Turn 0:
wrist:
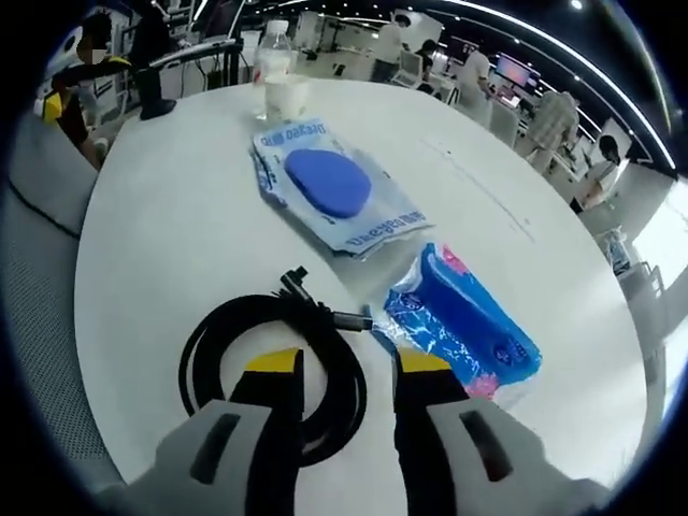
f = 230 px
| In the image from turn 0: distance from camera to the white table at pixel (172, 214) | 17 cm |
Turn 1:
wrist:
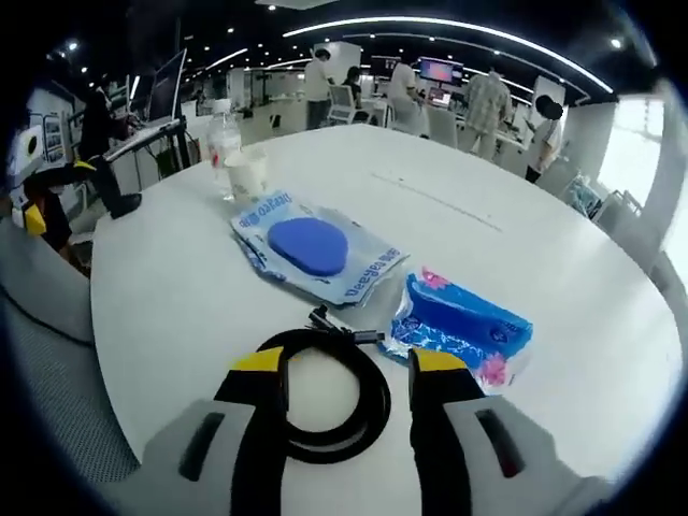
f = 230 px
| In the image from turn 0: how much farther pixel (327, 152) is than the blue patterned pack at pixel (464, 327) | 11 cm |
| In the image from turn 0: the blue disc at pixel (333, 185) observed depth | 22 cm |
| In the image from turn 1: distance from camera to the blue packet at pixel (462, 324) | 17 cm |
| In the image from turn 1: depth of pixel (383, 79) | 270 cm |
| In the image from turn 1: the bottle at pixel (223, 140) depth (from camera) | 29 cm |
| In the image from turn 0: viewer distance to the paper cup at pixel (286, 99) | 23 cm |
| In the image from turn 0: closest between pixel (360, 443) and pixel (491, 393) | Pixel (360, 443) |
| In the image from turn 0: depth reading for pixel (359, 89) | 56 cm |
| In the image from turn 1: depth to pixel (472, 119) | 192 cm |
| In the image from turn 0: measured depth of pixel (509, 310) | 19 cm |
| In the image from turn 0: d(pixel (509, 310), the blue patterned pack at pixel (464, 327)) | 10 cm |
